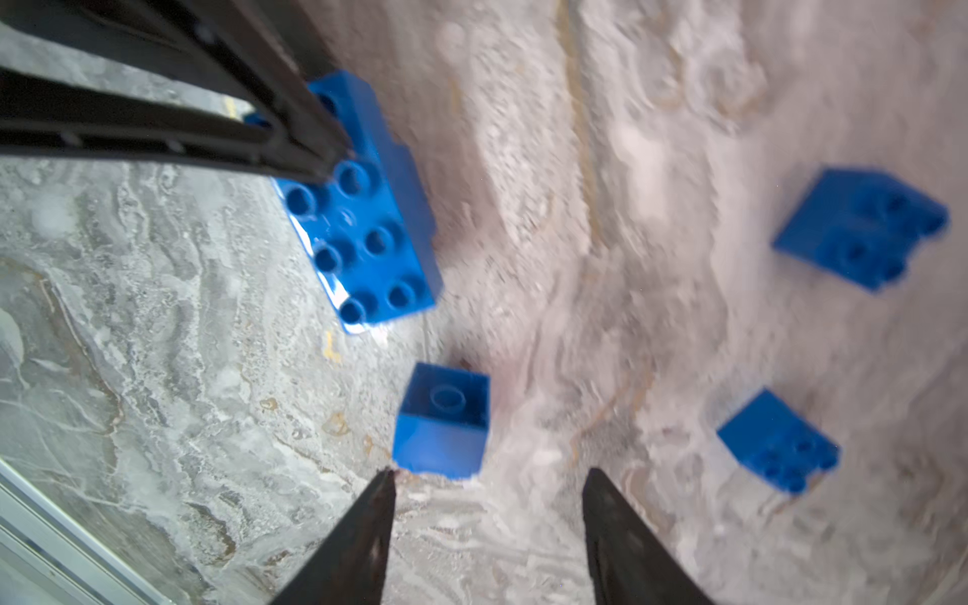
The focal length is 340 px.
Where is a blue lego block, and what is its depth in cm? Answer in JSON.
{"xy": [445, 410], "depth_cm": 12.0}
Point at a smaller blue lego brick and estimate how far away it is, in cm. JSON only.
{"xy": [774, 444], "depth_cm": 14.9}
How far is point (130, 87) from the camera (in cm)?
12.1
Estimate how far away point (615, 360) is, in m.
0.16
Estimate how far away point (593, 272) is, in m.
0.14
